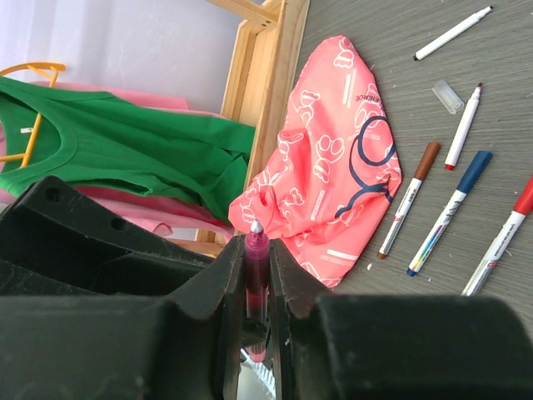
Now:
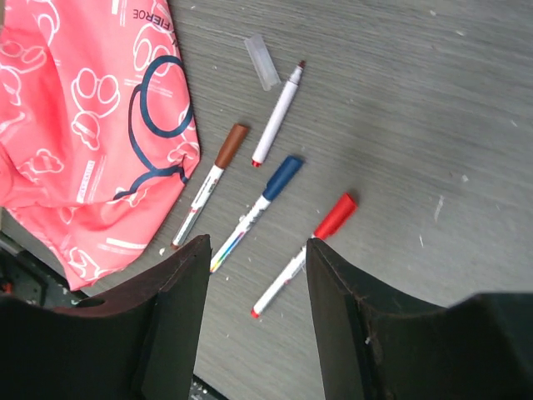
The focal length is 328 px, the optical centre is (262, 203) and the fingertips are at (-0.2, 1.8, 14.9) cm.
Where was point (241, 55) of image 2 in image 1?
[431, 99]
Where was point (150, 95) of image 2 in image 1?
[364, 140]
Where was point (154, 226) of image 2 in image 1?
[364, 239]
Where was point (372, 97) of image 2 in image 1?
out of view
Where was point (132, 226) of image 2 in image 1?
[346, 238]
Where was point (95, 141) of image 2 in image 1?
[326, 177]
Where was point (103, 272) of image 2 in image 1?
[323, 280]
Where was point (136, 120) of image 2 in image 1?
[354, 157]
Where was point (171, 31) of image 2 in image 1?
[380, 102]
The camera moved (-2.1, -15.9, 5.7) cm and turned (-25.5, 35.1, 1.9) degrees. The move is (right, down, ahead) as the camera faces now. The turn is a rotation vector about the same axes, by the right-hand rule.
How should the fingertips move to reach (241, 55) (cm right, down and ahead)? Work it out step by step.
Match in image 1: (431, 99)
Lens distortion: small
Corrected for the turn = (431, 99) rotated by (25.5, -35.1, -1.9) degrees = (222, -82)
Disparity in y = -82 - 55 = -137 px
Pixels from centre = -82 - 203 = -285 px
Depth = (focal length * move down - pixels from centre * move ahead) / disparity = (328 * (-15.9) - (-285) * 5.7) / (-137) = (-5215.2 - (-1624.5)) / (-137) = -3590.7 / (-137) = 26.2 cm
Right of the camera ≈ -1.6 cm
Down from the camera ≈ -12.0 cm
From the fingertips = (right, down, depth) - fingertips = (-1.6, -12.0, 26.2) - (-0.2, 1.8, 14.9) = (-1.4, -13.8, 11.3) cm
Between the fingers? no
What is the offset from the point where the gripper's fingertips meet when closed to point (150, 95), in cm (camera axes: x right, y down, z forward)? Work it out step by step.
Match in image 1: (364, 140)
Lens distortion: small
Corrected for the turn = (364, 140) rotated by (25.5, -35.1, -1.9) degrees = (146, -45)
Disparity in y = -45 - 95 = -140 px
Pixels from centre = -45 - 203 = -248 px
Depth = (focal length * move down - pixels from centre * move ahead) / disparity = (328 * (-15.9) - (-248) * 5.7) / (-140) = (-5215.2 - (-1413.6)) / (-140) = -3801.6 / (-140) = 27.2 cm
Right of the camera = (x - centre x) * depth / focal length = (150 - 262) * 27.2 / 328 = -9.3 cm
Down from the camera = (y - centre y) * depth / focal length = (95 - 203) * 27.2 / 328 = -9.0 cm
From the fingertips = (right, down, depth) - fingertips = (-9.3, -9.0, 27.2) - (-0.2, 1.8, 14.9) = (-9.1, -10.8, 12.3) cm
Between the fingers? no
